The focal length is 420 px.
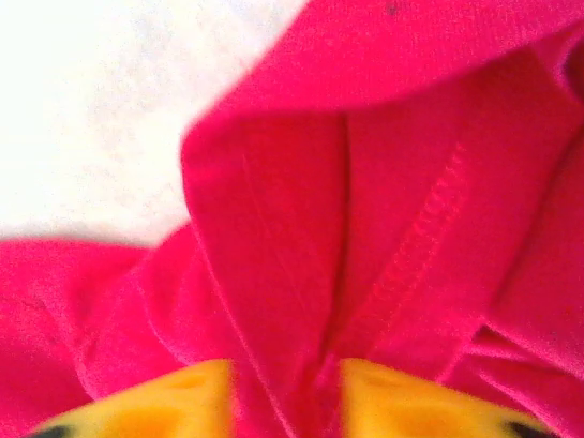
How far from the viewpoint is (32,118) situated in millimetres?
135

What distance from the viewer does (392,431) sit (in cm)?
6.3

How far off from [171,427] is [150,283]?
0.05 metres

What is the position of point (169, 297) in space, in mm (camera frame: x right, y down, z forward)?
(-33, 21, 112)

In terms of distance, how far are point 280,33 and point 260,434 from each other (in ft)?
0.33

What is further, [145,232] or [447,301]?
[145,232]

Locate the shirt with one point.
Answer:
[294,263]

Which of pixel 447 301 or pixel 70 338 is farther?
pixel 70 338

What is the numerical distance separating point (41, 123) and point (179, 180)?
0.177ft

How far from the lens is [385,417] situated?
0.217ft

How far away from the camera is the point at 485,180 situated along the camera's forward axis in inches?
3.20

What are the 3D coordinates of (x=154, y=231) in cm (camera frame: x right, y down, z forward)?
(-4.3, 0.4, 13.0)

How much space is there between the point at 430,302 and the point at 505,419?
0.03 metres

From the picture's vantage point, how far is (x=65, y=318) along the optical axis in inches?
5.25

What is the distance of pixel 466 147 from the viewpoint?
8.2cm

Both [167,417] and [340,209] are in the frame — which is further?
[340,209]

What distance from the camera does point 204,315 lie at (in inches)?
4.03

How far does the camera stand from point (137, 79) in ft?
0.40
